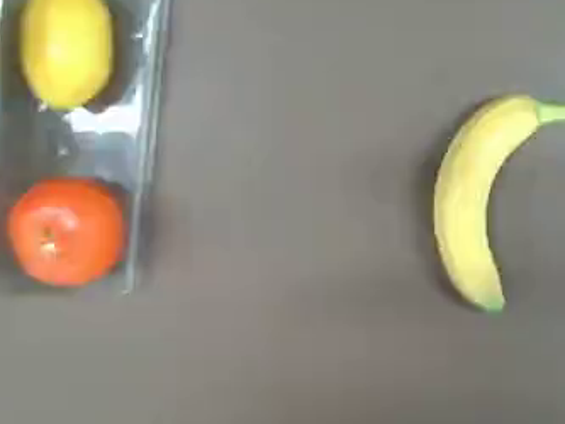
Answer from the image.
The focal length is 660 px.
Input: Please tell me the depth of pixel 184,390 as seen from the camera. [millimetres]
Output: About 537 millimetres
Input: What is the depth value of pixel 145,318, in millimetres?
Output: About 531 millimetres
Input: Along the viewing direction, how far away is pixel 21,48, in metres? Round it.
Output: About 0.45 metres
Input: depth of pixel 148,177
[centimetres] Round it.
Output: About 52 centimetres
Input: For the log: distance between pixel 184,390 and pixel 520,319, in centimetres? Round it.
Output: About 28 centimetres
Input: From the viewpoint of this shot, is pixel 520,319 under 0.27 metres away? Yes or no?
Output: No
